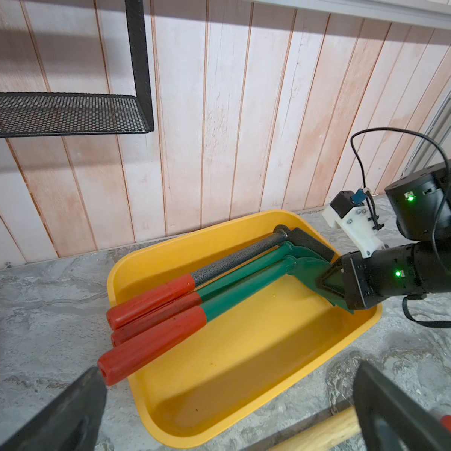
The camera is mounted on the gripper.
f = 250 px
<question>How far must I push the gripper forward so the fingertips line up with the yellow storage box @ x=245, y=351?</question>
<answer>roughly 18.4 cm</answer>
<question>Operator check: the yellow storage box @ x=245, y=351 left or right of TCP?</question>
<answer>right</answer>
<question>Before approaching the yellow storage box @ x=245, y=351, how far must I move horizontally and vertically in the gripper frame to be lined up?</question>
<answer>2.4 cm to the right and 21.6 cm down</answer>
